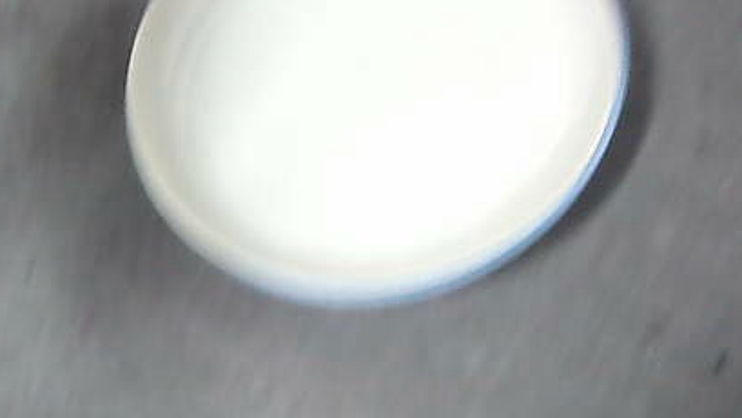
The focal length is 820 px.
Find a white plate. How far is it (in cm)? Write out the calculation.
Position in the image: (374, 82)
Opposite edges: (127, 99), (621, 99)
Size in the image = 621 - 127 = 494 px
Real size ~ 21.0 cm
Distance from the camera = focal length * real size / size in the image = 820 * 21.0 / 494 = 34.9 cm
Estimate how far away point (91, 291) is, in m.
0.383
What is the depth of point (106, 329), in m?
0.375
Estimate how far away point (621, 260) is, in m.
0.316
